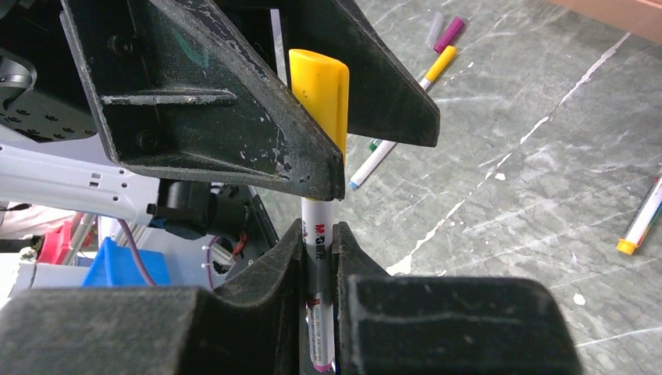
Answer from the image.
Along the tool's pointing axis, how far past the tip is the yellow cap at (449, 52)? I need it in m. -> 0.26 m
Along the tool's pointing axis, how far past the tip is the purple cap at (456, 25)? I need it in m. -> 0.29 m
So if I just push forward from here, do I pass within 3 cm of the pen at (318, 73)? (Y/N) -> N
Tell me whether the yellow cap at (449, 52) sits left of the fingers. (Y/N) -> N
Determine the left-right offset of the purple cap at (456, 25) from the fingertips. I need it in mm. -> 134 mm to the right
